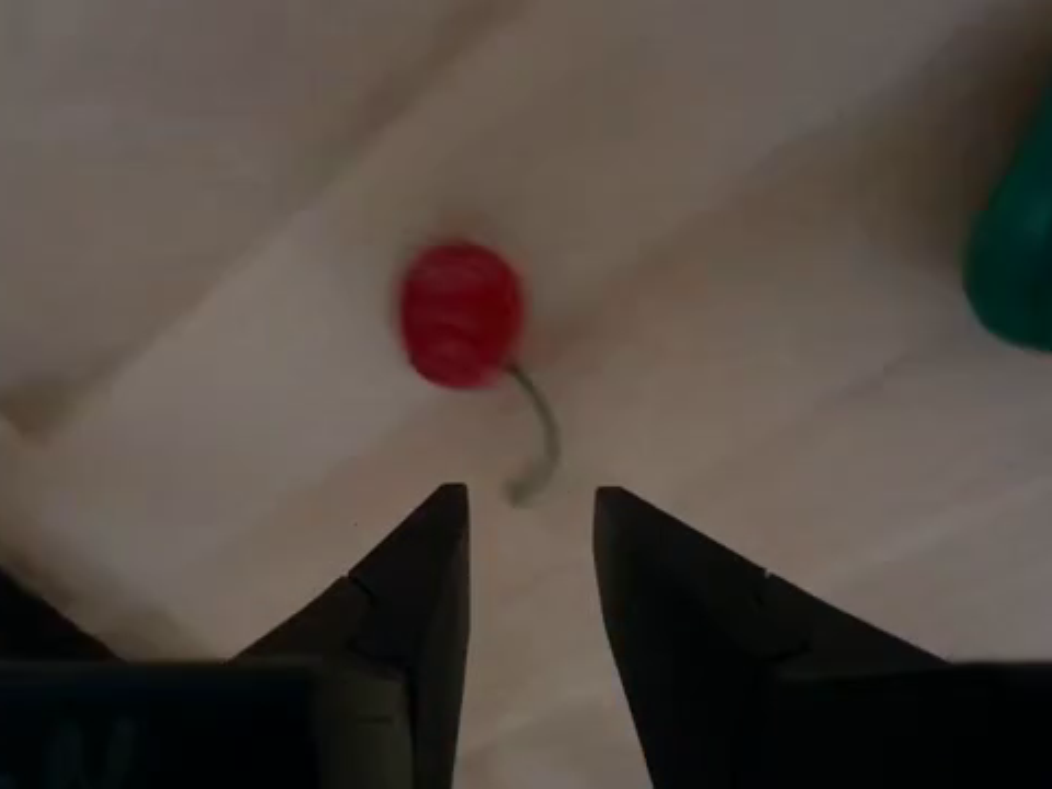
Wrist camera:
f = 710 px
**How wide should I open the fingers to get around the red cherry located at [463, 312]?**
23 mm or so.

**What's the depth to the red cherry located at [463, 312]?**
Depth: 125 mm.

